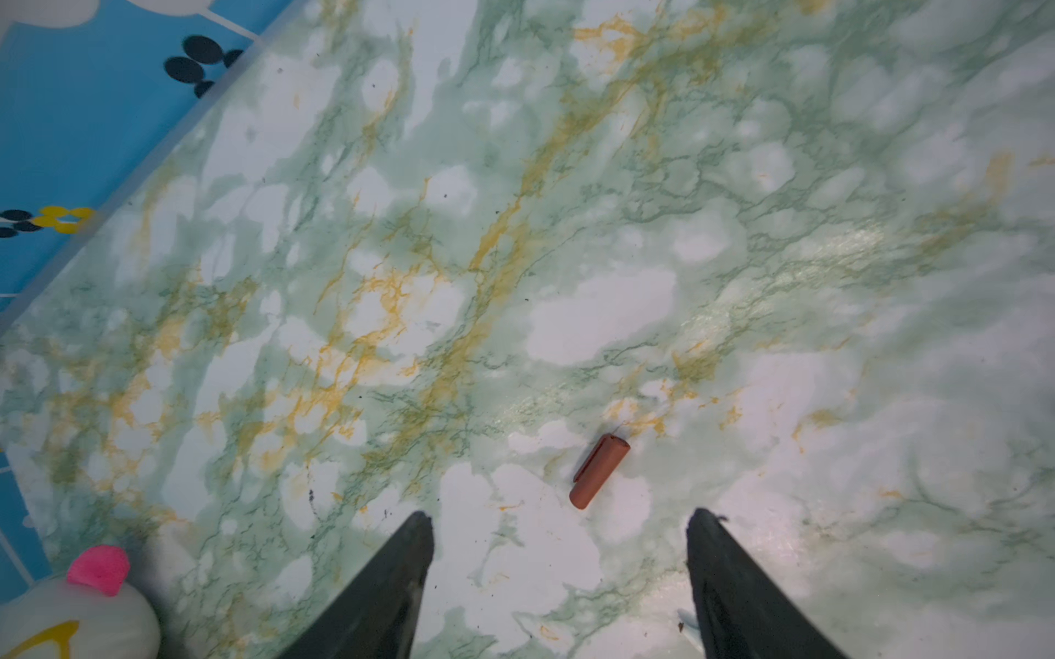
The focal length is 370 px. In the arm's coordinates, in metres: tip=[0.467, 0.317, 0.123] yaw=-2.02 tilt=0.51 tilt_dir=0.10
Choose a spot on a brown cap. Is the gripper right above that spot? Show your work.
Brown cap: at (599, 471)
Where the gripper would land: (609, 414)
Gap right in the picture ≈ -0.004 m
Gap up in the picture ≈ -0.026 m
Picture right, in the arm's axes = (cos(yaw), sin(yaw)) = (cos(-2.02), sin(-2.02)) = (-0.434, -0.901)
Picture up, in the arm's axes = (-sin(yaw), cos(yaw)) = (0.901, -0.434)
Move = gap right · picture right + gap up · picture up = -0.004 · (-0.434, -0.901) + (-0.026) · (0.901, -0.434) = (-0.022, 0.015) m
New position = tip + move = (0.467, 0.317) + (-0.022, 0.015) = (0.445, 0.332) m
Distance to move = √((-0.022)² + 0.015²) = 0.027 m
Lined up (within 0.02 m)? 0.027 ≥ 0.02, so no
